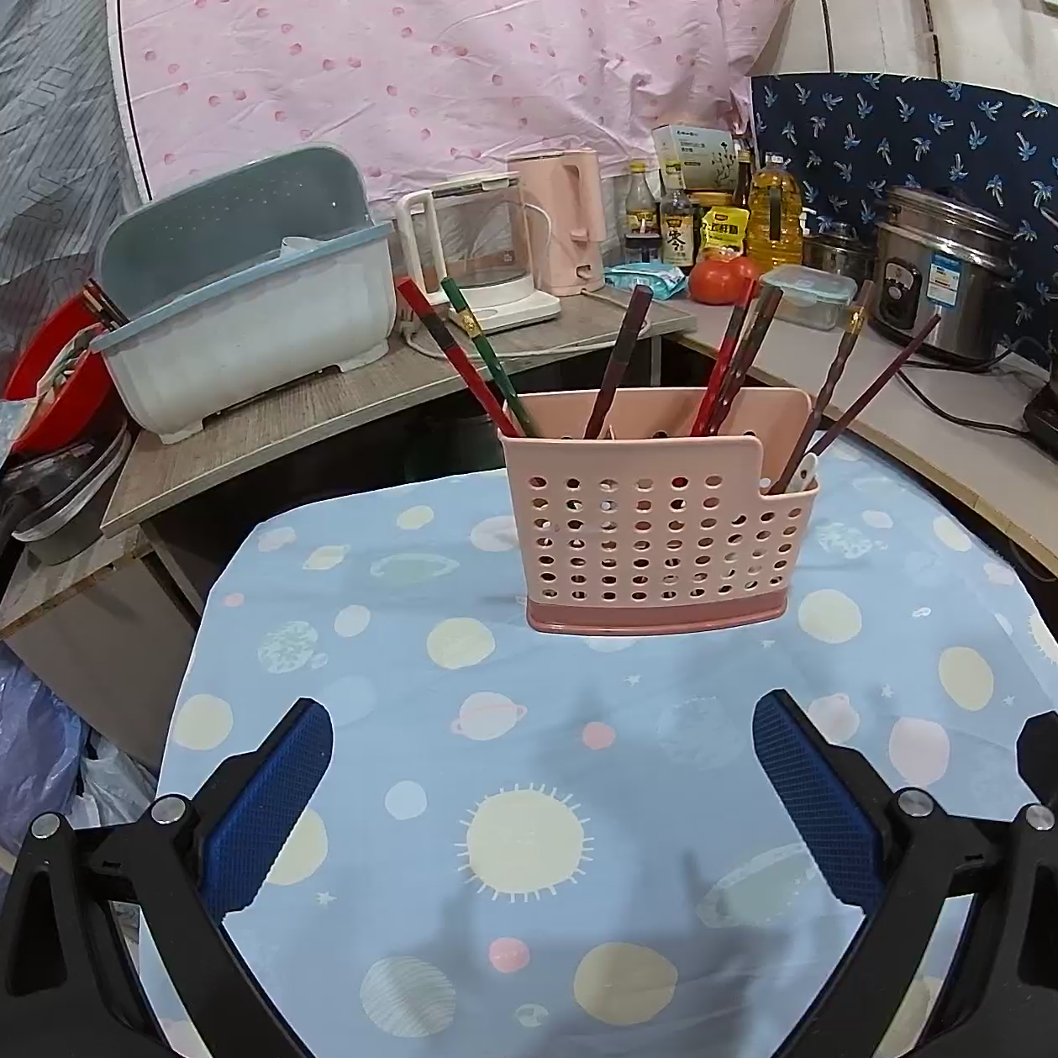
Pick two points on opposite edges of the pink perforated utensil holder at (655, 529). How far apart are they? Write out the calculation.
Actual span ≈ 16.1 cm
Edges: (656, 388), (667, 633)
Span in pixels = √((667 − 656)² + (633 − 388)²) = 245 px
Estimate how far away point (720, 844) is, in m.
0.227
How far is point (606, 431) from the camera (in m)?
0.315
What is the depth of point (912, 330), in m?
0.589
